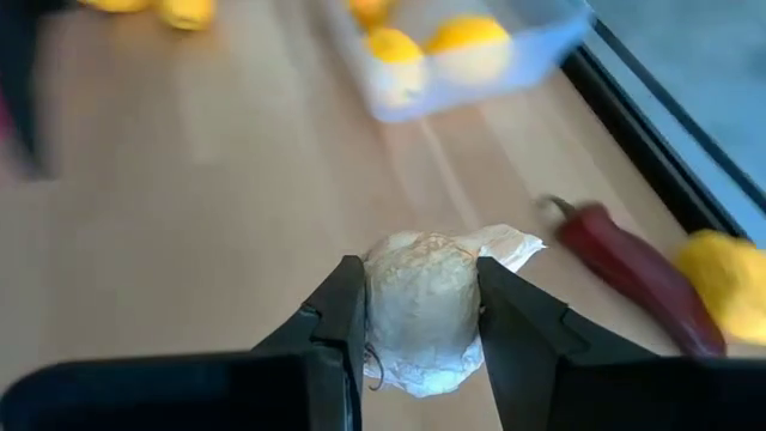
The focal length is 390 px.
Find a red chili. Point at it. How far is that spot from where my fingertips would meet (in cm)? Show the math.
Where the fingertips would meet: at (419, 280), depth ~ 10.9 cm
Red chili: at (613, 252), depth ~ 24.4 cm
Ahead = object depth - fingertip depth = 24.4 - 10.9 = 13.5 cm
Right of the fingertips ~ 13.5 cm
Down from the fingertips ~ 0.5 cm
Distance = sqrt(ahead**2 + right**2 + down**2) = sqrt(13.5**2 + 13.5**2 + 0.5**2) = 19.1 cm
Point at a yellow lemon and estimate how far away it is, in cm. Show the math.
Pixel: (469, 47)
Opposite edges: (426, 50), (511, 50)
Size in pixels = 511 - 426 = 85 px
Actual size ~ 6.5 cm
Depth = focal length * actual size / size in pixels = 390 * 6.5 / 85 = 29.8 cm
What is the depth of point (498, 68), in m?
0.31
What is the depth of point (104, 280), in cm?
24.4
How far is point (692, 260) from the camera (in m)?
0.25
